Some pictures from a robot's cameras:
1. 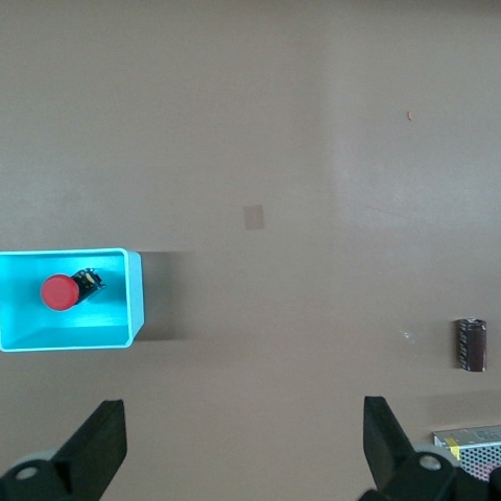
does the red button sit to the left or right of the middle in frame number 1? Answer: left
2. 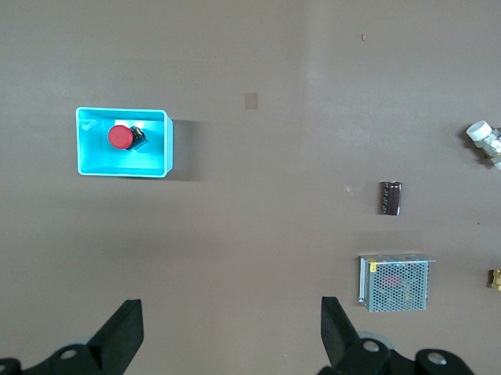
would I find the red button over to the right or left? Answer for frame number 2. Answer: left
